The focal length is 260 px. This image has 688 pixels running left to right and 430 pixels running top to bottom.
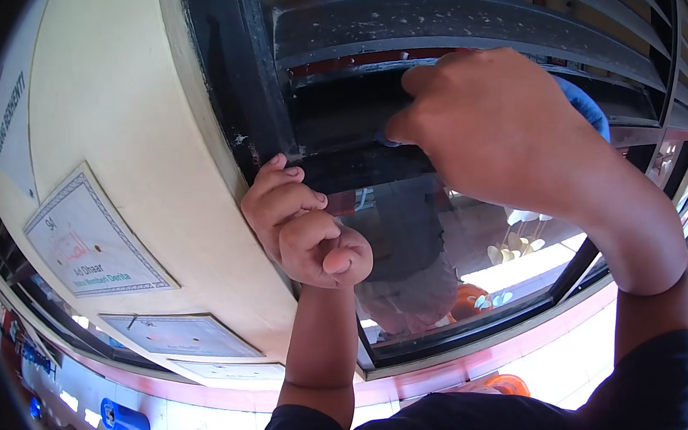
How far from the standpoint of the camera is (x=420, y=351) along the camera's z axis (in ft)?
2.38

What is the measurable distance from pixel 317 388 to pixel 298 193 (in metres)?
0.26

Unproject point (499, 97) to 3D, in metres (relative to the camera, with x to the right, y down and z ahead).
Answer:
(0.074, -0.058, 0.099)

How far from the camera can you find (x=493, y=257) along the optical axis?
0.54 meters

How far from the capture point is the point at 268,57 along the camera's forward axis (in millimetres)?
158

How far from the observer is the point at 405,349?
730 millimetres

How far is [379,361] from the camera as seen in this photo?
0.71 meters

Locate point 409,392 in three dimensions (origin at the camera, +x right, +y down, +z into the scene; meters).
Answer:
(0.466, 1.372, 1.596)

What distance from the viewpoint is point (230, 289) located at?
26.2cm

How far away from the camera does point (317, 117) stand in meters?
0.22

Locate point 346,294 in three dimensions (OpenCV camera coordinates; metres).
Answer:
(0.002, 0.082, 0.258)

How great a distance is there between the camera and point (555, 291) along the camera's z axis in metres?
0.67

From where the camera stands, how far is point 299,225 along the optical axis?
14.9cm
